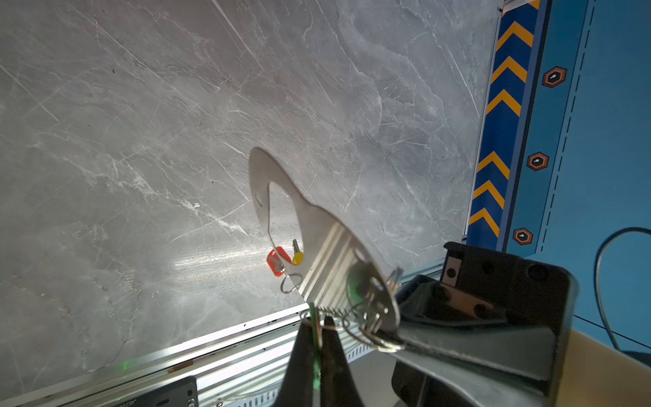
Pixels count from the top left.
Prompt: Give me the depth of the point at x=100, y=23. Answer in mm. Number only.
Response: 245

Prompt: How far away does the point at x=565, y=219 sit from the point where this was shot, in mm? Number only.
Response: 578

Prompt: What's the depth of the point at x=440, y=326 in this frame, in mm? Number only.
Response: 91

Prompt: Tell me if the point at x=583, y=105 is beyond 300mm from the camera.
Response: Yes.

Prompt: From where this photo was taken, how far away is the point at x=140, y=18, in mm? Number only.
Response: 260

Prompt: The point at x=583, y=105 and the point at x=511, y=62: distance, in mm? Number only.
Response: 207

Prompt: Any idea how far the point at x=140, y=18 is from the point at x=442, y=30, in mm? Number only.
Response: 555

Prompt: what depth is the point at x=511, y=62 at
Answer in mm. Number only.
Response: 649

